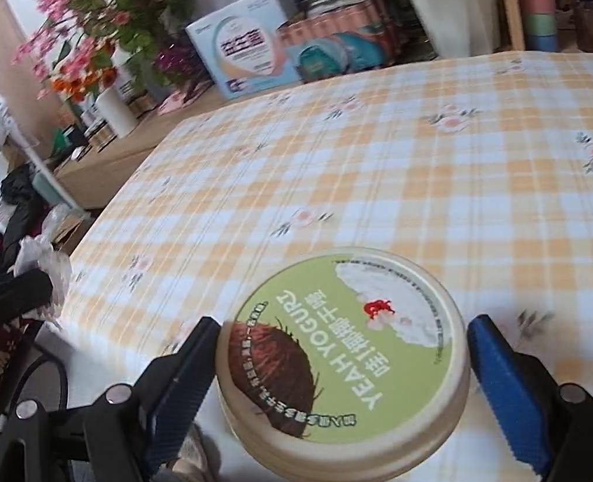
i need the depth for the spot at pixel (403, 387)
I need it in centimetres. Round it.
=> The spot at pixel (403, 387) sits about 9cm away.
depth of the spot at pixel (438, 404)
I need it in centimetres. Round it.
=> Looks like 8cm.
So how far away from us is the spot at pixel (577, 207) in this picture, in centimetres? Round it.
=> It's 24cm away.
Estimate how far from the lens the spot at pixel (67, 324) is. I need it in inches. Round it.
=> About 19in from the camera.
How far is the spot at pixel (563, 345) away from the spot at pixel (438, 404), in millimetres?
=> It's about 167mm.
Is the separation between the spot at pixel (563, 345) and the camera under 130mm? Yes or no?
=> no
